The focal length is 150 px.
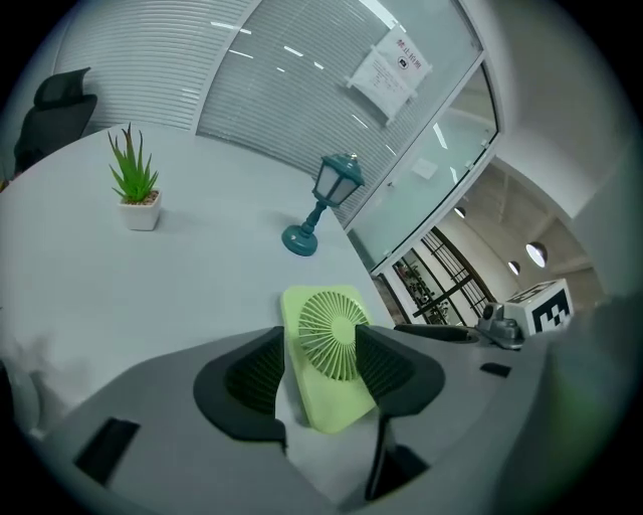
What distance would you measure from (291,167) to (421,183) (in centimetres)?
157.7

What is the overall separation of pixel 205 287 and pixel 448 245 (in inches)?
82.04

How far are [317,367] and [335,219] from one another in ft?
1.408

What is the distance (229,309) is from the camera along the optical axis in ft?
0.508

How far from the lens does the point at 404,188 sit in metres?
1.630

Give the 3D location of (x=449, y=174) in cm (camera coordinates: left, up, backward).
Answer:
(-138.9, 87.1, -122.4)

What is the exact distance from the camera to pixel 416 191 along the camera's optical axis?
1.524m

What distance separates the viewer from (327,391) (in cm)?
12.4

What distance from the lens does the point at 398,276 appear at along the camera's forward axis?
6.778ft

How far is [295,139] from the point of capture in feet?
2.033

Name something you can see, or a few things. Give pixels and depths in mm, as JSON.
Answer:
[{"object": "fan", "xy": [327, 351], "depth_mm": 143}]

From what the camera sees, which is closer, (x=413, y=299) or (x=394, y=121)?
(x=394, y=121)

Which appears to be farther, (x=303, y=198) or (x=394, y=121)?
(x=394, y=121)

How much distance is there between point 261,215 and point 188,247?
0.162m

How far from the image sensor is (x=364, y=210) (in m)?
1.086

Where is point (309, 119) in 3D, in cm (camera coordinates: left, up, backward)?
(4.9, 63.4, -56.5)

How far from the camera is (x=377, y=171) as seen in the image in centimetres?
88.1

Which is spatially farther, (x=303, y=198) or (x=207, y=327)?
(x=303, y=198)
